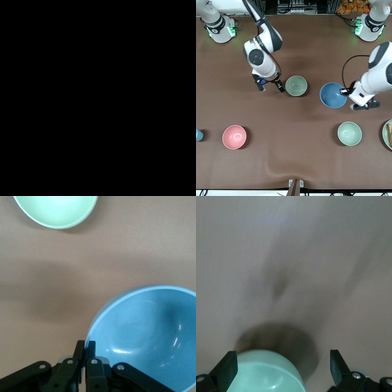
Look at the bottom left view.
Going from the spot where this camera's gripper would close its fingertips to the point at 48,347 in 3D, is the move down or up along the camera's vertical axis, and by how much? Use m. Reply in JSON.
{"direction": "down", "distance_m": 0.073}

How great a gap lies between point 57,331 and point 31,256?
0.603ft

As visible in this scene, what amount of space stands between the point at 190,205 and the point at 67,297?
333 millimetres

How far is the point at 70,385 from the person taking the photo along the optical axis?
0.306 feet

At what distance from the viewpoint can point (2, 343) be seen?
1.233 ft

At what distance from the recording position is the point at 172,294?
0.155 m

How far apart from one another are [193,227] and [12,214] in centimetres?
37.7

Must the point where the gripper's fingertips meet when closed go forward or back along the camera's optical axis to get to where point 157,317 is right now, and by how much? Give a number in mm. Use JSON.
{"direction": "forward", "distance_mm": 19}

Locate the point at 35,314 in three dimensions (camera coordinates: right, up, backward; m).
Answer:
(-0.145, -0.047, -0.364)

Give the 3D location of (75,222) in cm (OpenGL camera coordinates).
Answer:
(-3.7, 11.9, -26.3)

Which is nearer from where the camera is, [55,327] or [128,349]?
[128,349]

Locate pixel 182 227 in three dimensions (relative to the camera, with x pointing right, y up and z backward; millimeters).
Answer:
(186, 146, -350)

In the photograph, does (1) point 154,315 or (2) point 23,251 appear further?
(2) point 23,251

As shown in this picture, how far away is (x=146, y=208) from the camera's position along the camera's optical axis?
325 millimetres

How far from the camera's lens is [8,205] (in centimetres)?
28.8

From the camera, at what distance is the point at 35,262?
1.072 feet

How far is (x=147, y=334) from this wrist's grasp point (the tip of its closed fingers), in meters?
0.078

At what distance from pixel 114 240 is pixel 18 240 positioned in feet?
0.638

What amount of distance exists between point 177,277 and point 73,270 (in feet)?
0.829

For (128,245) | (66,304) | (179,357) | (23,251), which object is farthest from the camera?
(66,304)

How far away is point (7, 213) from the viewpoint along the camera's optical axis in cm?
29.1

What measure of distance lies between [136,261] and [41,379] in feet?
1.027

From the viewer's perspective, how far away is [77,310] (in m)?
0.377

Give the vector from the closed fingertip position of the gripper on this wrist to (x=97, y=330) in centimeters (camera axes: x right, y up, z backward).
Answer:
(1.2, 2.4, -1.2)

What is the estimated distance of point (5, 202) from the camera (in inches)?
11.24

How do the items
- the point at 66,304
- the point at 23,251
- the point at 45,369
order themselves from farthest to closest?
the point at 66,304 → the point at 23,251 → the point at 45,369
